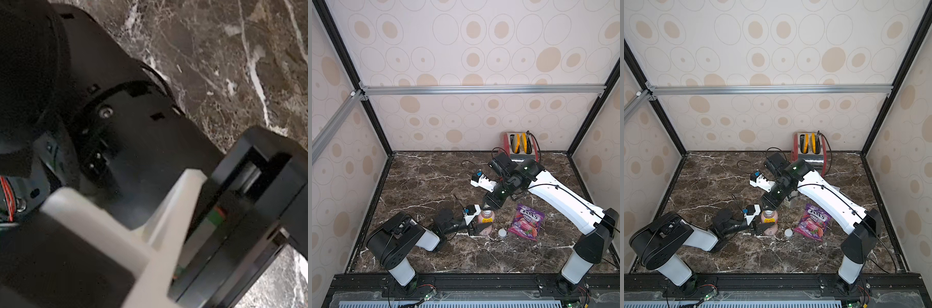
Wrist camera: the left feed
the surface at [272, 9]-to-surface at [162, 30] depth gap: 53 millimetres
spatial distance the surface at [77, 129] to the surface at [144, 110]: 27 millimetres
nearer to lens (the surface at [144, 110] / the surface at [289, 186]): The surface at [289, 186]
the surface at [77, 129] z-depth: 194 millimetres
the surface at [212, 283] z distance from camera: 151 millimetres
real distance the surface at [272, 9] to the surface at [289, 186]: 234 millimetres
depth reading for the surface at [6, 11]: 160 millimetres
